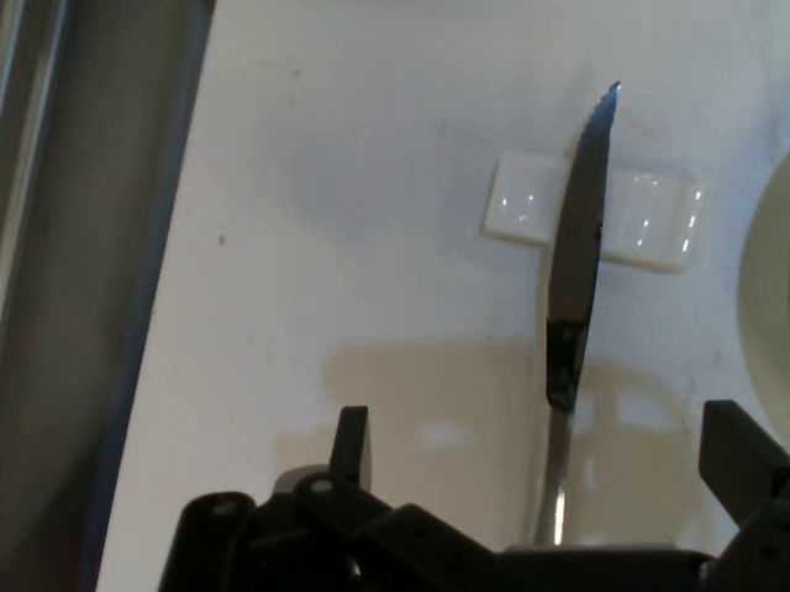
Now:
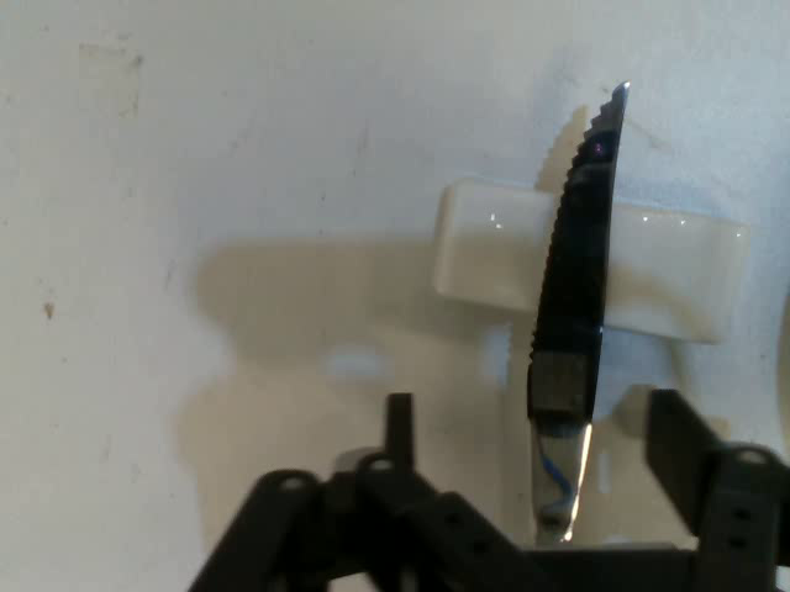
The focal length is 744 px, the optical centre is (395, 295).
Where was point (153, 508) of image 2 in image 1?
[280, 379]
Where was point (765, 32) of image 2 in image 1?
[726, 54]
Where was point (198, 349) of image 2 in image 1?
[320, 268]
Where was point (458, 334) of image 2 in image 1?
[500, 262]
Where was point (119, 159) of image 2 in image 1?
[279, 137]
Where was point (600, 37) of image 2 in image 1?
[609, 57]
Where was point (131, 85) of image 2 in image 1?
[291, 88]
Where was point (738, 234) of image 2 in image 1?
[699, 191]
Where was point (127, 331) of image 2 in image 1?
[274, 253]
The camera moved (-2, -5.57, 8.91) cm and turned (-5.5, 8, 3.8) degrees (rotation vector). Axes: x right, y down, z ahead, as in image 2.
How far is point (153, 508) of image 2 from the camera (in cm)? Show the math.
Same point in image 1: (280, 379)
Lens distortion: small
Without the rotation = (280, 379) rotated by (5.5, -8, -3.8) degrees = (175, 320)
Parallax in y = 320 - 508 = -188 px
Pixels from centre = 320 - 295 = 25 px
Depth = (focal length · move down - pixels from centre · move ahead) / parallax = (744 · (-5.57) - 25 · 8.91) / (-188) = (-4144.08 - 222.75) / (-188) = -4366.83 / (-188) = 23.2 cm
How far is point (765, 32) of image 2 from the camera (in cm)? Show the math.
Same point in image 1: (726, 54)
Lens distortion: small
Without the rotation = (726, 54) rotated by (5.5, -8, -3.8) degrees = (599, -32)
Parallax in x = 599 - 765 = -166 px
Pixels from centre = 599 - 395 = 204 px
Depth = (focal length · move right - pixels from centre · move ahead) / parallax = (744 · (-2) - 204 · 8.91) / (-166) = (-1488 - 1817.64) / (-166) = -3305.64 / (-166) = 19.9 cm
